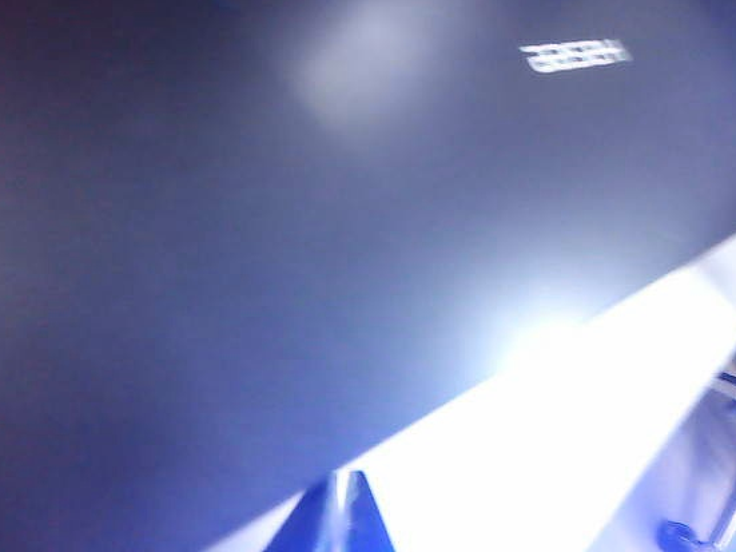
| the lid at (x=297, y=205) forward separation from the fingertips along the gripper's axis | 3.8 cm |
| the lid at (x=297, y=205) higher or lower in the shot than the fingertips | higher |
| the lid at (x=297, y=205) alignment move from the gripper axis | 1.1 cm to the left, 2.8 cm up |
